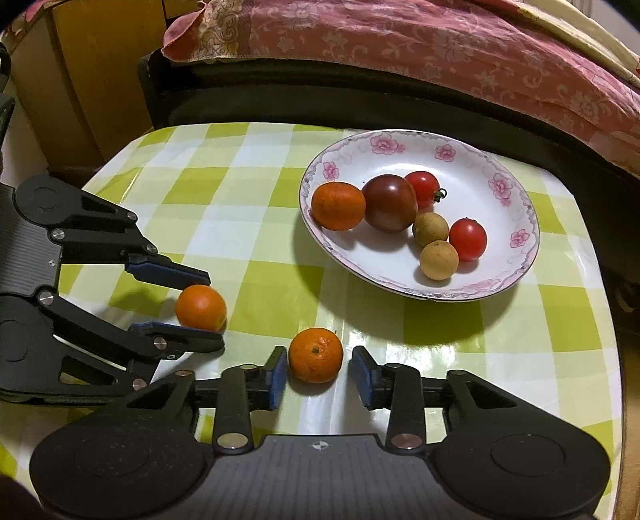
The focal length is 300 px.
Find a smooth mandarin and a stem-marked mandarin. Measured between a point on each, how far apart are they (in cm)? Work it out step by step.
Smooth mandarin: at (201, 307), depth ≈ 16.2 cm
Stem-marked mandarin: at (316, 355), depth ≈ 14.0 cm
Offset across the image ≈ 7.1 cm
Depth offset = 16.2 − 14.0 = 2.2 cm
Straight-line distance = √(offset across the image² + depth offset²) = √(7.1² + 2.2²) = 7.4 cm
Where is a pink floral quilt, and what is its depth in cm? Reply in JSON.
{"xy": [440, 48], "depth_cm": 21.0}
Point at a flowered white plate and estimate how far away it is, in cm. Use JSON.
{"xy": [480, 168], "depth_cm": 22.5}
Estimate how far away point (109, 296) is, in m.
0.195
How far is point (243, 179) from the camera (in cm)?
26.4
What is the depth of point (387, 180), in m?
0.188
